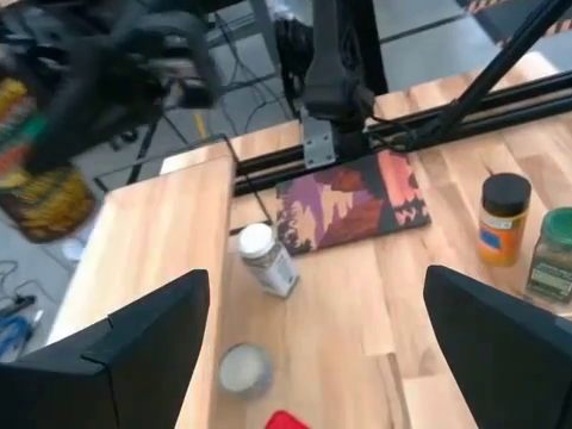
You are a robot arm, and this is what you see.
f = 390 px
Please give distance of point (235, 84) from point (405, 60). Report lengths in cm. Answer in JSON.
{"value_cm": 115.0}
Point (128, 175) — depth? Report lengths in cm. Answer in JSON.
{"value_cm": 236.5}
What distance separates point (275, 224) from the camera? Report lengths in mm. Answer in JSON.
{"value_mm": 604}
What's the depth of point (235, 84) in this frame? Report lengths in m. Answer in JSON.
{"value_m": 2.706}
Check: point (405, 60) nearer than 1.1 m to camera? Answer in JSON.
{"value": false}
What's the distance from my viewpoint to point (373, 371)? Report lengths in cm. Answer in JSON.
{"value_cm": 41.8}
